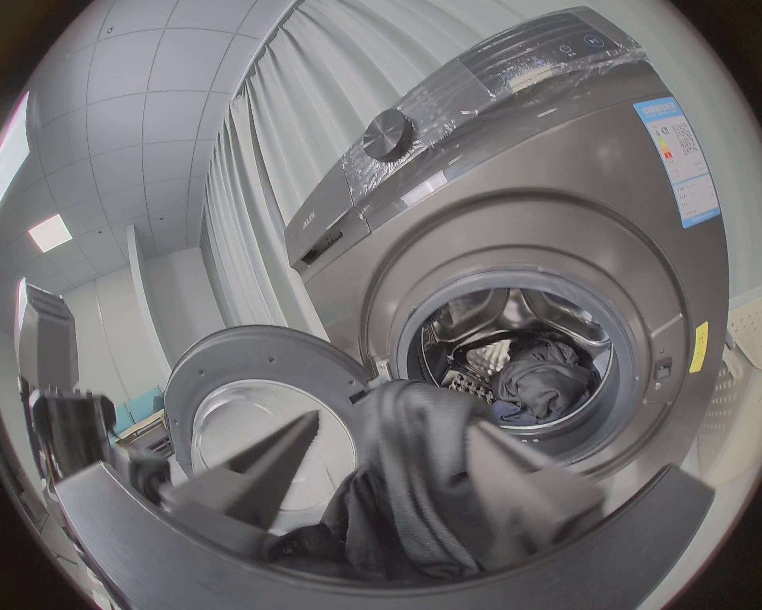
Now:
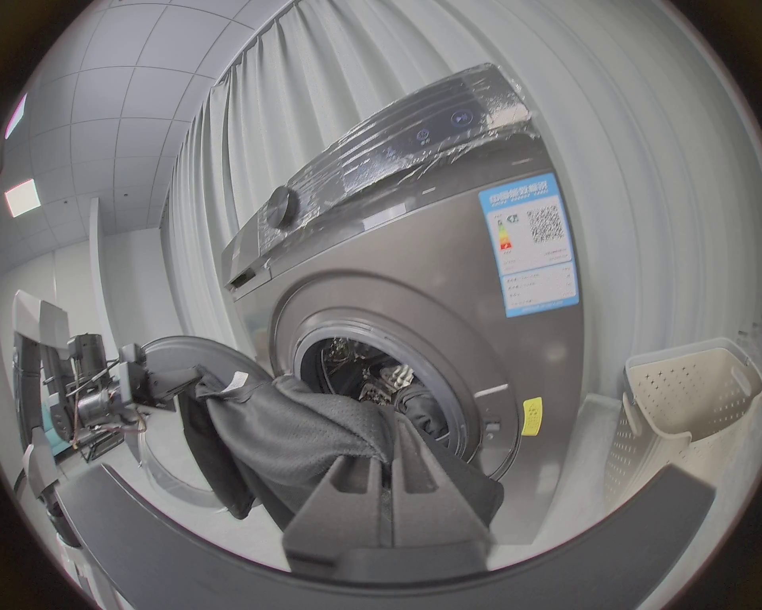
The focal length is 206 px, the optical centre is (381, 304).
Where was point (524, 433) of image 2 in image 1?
[691, 369]
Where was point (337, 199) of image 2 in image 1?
[483, 106]
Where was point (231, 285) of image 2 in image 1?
[301, 262]
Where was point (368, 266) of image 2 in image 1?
[534, 181]
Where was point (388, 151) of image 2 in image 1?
[534, 60]
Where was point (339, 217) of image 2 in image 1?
[485, 128]
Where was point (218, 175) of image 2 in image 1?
[255, 179]
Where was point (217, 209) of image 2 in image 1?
[259, 212]
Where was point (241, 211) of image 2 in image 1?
[285, 209]
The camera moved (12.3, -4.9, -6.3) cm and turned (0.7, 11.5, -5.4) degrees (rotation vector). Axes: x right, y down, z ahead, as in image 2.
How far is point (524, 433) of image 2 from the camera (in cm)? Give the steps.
Same point in image 1: (691, 369)
Lens distortion: too large to triangulate
Depth by eye ≈ 18.2 cm
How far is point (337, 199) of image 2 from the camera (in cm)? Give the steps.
Same point in image 1: (483, 106)
Lens distortion: too large to triangulate
Depth by eye ≈ 20.4 cm
